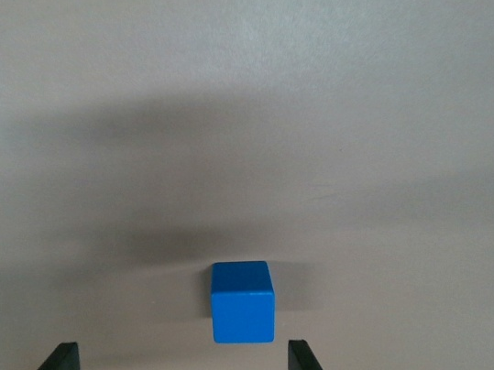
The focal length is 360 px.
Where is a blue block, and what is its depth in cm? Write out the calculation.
Pixel: (242, 302)
Edge pixels: (242, 262), (242, 343)
Size in pixels = 343 - 262 = 81 px
True size ≈ 6.7 cm
Distance = focal length · true size / size in pixels = 360 · 6.7 / 81 = 29.8 cm
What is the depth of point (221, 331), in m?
0.28
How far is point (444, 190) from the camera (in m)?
0.28
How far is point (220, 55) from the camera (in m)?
0.26
